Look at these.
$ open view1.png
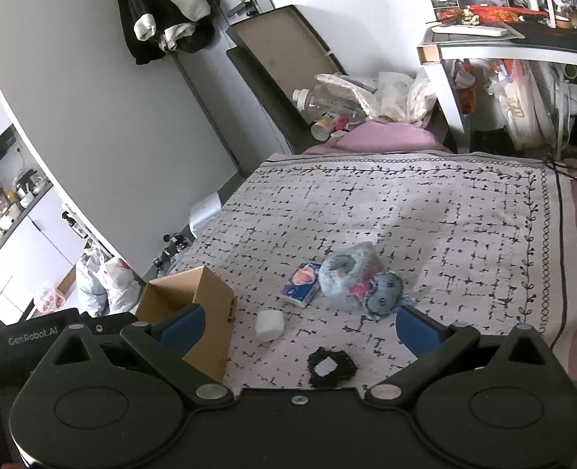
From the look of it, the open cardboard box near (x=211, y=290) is 448mm from the camera.
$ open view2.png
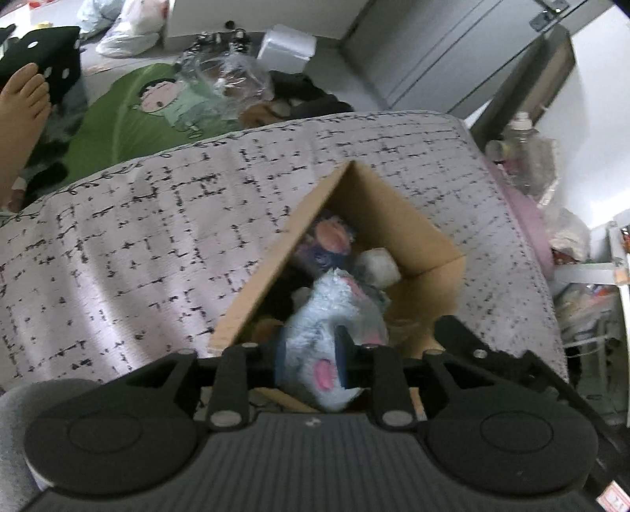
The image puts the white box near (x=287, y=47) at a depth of 913mm.
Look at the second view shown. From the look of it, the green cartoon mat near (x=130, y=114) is 709mm from the camera.
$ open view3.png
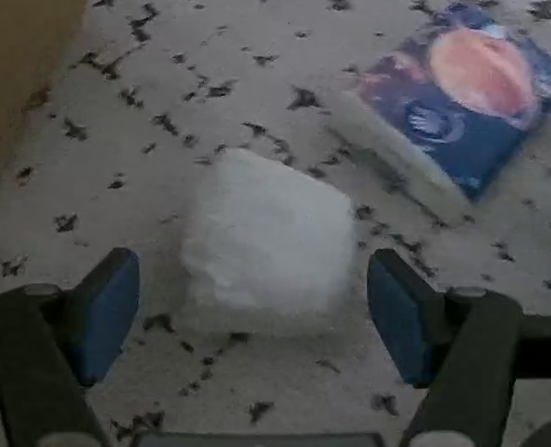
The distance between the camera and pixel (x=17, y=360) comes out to 80mm.
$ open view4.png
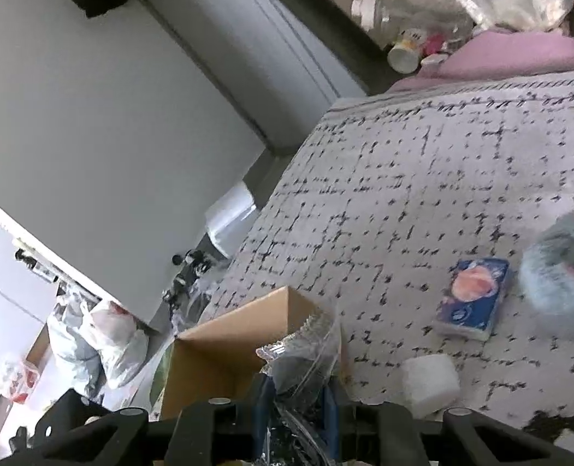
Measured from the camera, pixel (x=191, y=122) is 1538mm away.
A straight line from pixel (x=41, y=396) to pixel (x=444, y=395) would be 2250mm long.
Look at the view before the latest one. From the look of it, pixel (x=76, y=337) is 95mm from the camera.
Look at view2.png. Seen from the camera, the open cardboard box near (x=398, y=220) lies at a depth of 278mm.
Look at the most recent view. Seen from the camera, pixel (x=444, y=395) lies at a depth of 269mm.
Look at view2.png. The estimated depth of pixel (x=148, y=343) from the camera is 214mm.
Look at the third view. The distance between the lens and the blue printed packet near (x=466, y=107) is 185mm.
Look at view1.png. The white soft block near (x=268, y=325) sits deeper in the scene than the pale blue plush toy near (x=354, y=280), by 64mm.
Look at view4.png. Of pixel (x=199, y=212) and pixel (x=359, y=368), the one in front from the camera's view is pixel (x=359, y=368).
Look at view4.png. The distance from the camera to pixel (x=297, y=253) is 519mm.
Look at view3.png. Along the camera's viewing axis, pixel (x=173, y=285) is 175mm out.
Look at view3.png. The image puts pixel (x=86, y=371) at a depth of 96mm.
